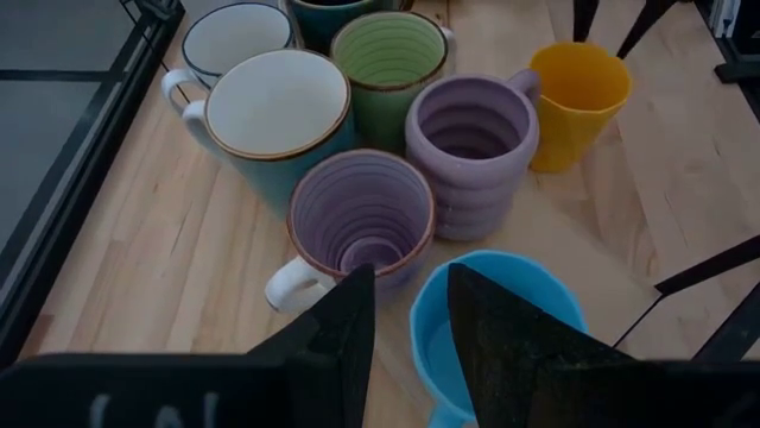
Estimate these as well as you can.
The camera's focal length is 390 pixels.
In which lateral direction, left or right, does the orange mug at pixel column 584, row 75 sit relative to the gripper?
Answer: right
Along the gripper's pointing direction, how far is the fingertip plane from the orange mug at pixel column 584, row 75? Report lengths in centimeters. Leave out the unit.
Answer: 29.4
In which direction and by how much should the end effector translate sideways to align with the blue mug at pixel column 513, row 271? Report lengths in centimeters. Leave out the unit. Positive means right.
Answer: +6.2
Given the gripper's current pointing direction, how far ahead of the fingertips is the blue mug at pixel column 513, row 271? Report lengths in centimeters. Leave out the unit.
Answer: 9.3
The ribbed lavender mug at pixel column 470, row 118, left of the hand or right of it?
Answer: right
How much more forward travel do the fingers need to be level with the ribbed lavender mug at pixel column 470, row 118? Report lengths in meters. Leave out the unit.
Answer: 0.190
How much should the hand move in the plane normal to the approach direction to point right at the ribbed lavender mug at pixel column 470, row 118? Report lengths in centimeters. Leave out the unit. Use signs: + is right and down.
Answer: [+5.3, -2.8]
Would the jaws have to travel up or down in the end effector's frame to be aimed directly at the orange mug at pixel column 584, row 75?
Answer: up
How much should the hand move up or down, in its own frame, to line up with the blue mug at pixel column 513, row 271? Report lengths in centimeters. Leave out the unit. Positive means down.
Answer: +4.5
